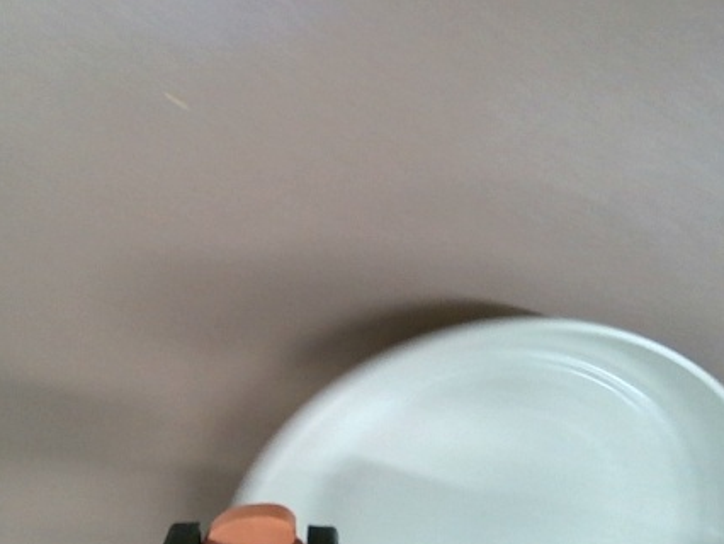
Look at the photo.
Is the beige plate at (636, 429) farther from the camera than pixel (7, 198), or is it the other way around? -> I think the beige plate at (636, 429).
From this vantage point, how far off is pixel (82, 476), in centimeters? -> 21.8 cm, roughly.
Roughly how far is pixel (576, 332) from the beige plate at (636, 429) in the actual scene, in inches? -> Looks like 2.1 in.
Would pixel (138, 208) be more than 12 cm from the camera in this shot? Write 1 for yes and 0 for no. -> 1
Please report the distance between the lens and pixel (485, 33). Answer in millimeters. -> The depth is 212 mm.
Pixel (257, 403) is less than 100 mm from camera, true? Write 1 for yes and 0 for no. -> 0
